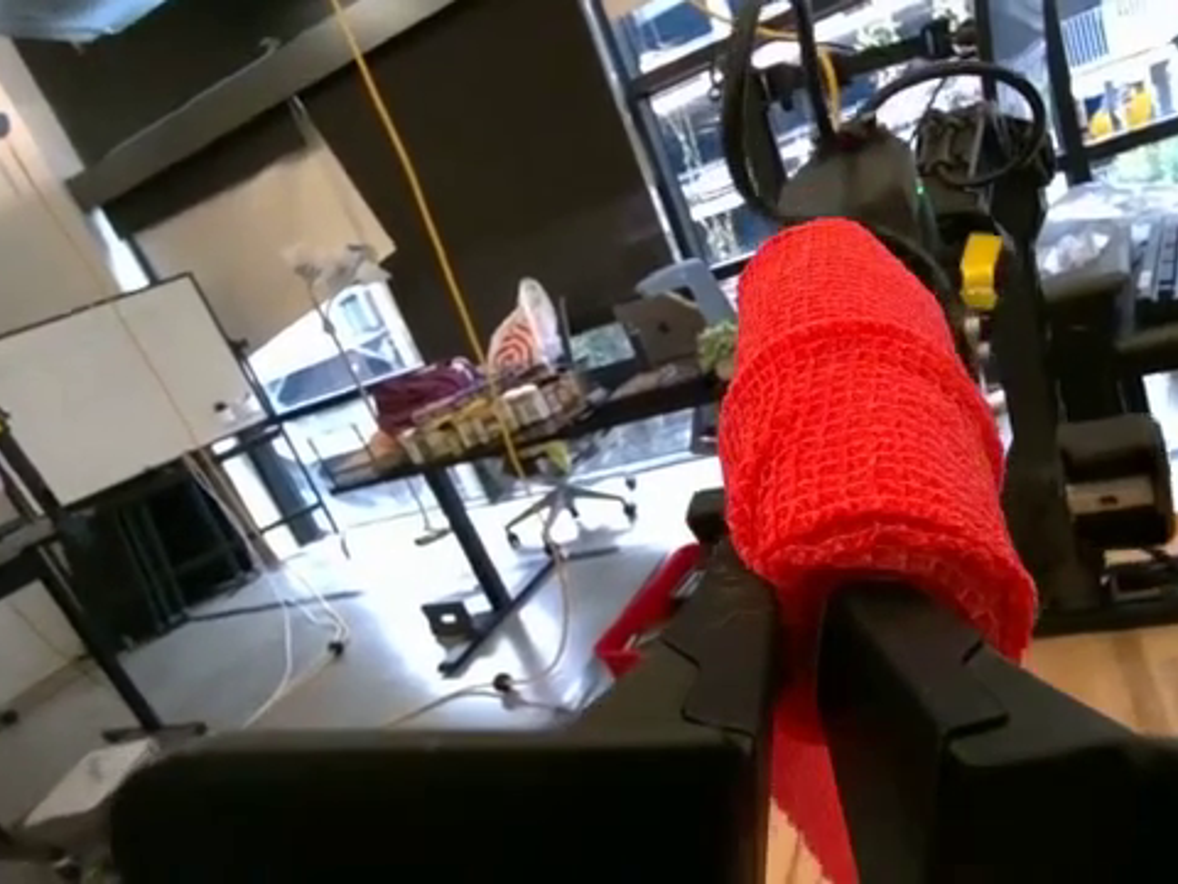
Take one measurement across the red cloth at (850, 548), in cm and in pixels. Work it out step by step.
Real size ≈ 3.2 cm
Edges: (750, 566), (1002, 523)
Size in the image = √((1002 - 750)² + (566 - 523)²) = 256 px
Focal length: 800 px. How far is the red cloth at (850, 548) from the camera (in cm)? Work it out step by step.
Depth = focal length × real size / size in the image = 800 × 3.2 / 256 = 10.0 cm
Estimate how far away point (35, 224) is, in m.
3.833
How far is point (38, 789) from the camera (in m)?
3.048
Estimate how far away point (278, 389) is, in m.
4.169
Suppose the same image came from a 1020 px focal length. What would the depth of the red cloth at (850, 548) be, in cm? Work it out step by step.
Depth = focal length × real size / size in the image = 1020 × 3.2 / 256 = 12.8 cm
